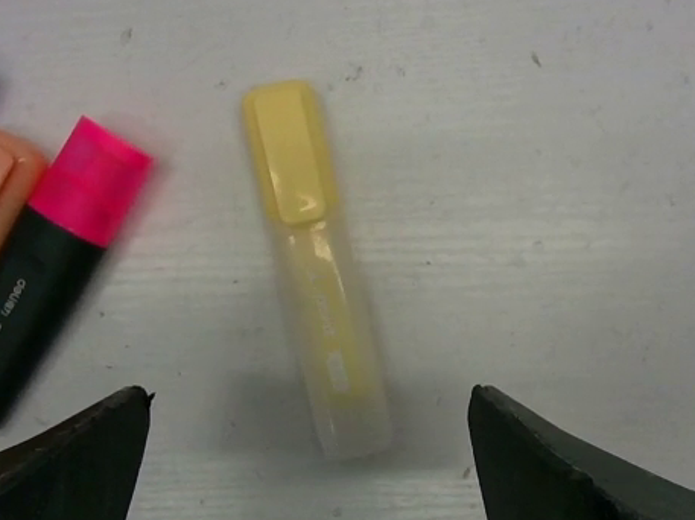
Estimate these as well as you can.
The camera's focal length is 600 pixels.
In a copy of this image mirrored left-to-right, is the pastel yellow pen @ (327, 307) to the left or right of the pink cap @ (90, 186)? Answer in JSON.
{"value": "left"}
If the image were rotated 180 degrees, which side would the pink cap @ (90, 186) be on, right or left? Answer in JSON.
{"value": "right"}
